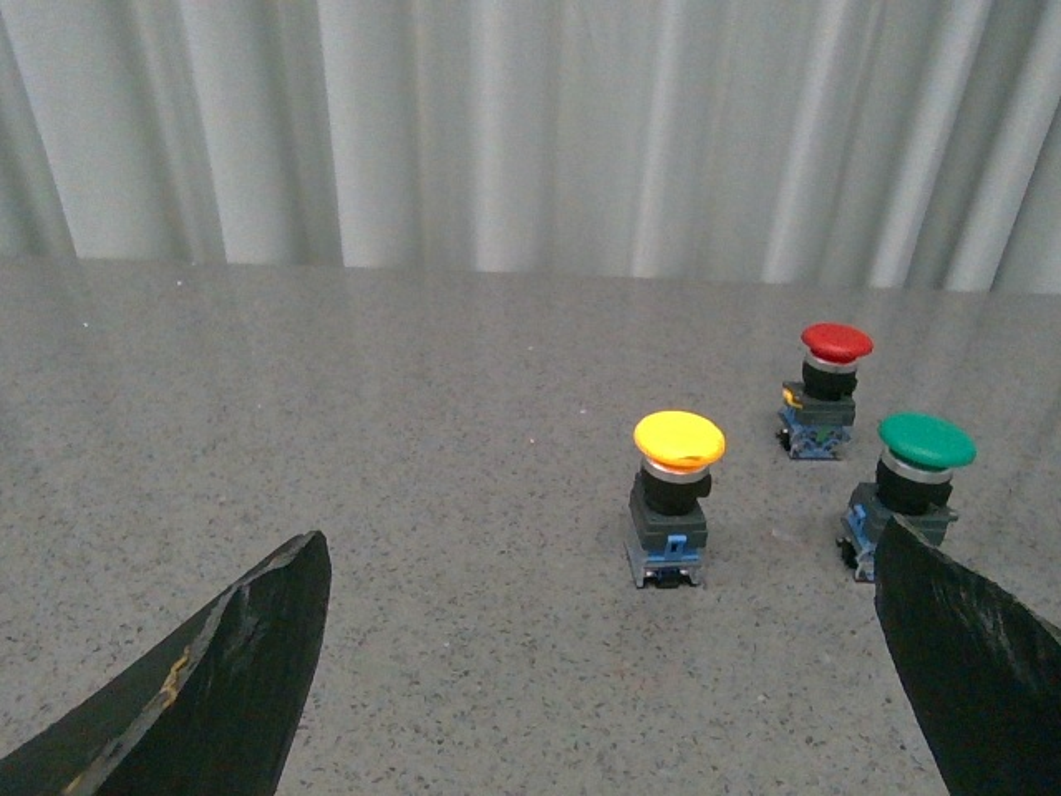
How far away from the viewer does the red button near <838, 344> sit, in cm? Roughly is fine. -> 36 centimeters
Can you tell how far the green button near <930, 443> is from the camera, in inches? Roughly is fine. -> 11 inches
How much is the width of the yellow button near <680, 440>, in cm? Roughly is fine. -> 4 centimeters
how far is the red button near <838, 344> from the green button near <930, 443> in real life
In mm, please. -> 100 millimeters
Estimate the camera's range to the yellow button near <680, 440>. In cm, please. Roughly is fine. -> 28 centimeters
